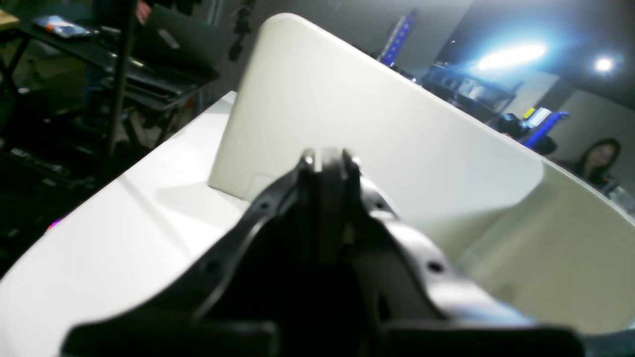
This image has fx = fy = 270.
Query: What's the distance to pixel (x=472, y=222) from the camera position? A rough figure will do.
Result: 0.68 m
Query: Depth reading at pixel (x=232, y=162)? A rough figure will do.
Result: 0.63 m
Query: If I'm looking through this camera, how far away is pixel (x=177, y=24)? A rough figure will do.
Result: 0.88 m
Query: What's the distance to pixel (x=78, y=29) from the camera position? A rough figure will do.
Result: 0.82 m
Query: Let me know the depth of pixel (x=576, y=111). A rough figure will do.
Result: 3.58 m
